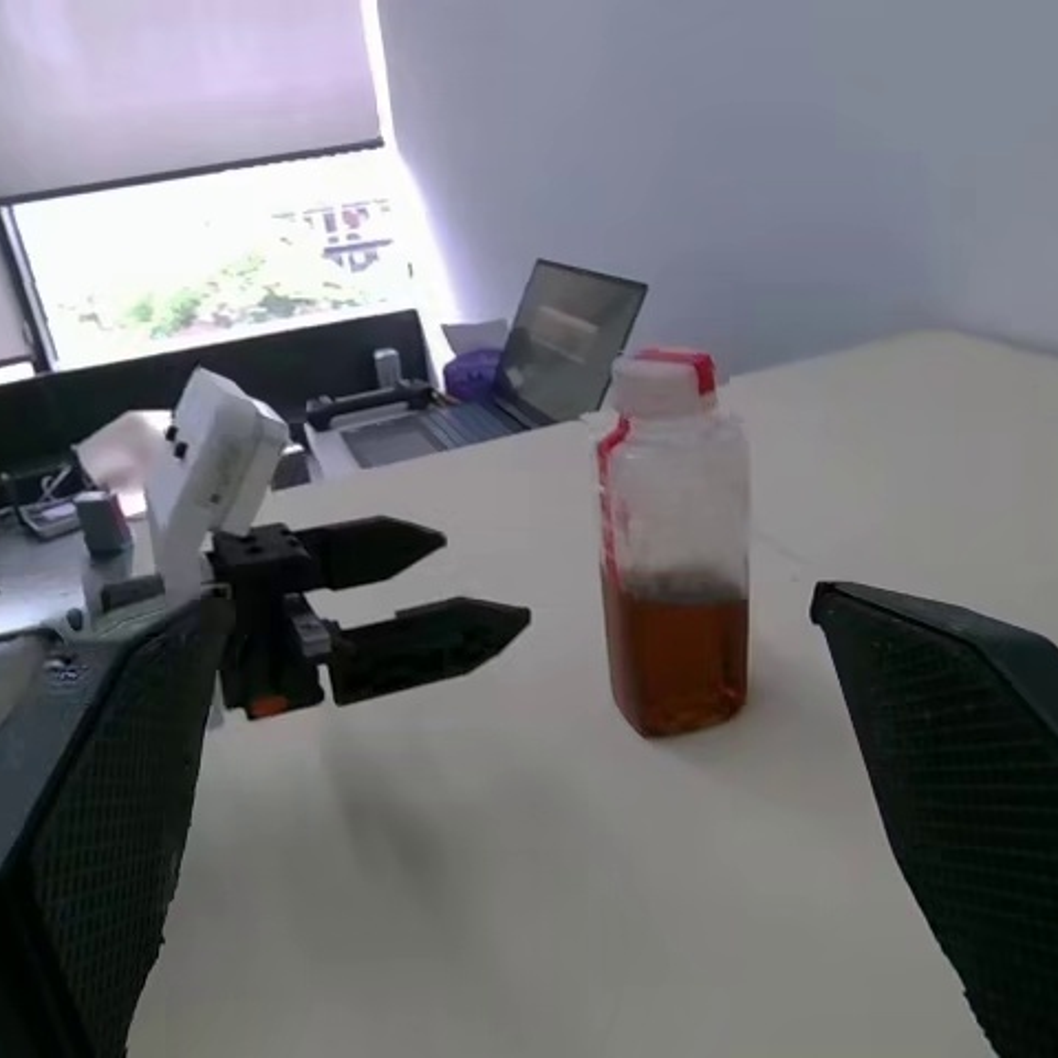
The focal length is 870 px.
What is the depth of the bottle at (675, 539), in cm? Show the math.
Real span: about 15.9 cm
Edges: (669, 350), (683, 732)
Span in pixels = sqrt((683 - 669)^2 + (732 - 350)^2) = 382 px
Depth = focal length * real span / span in pixels = 870 * 15.9 / 382 = 36.2 cm
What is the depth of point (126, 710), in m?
0.073
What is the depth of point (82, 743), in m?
0.066
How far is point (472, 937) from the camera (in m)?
0.294
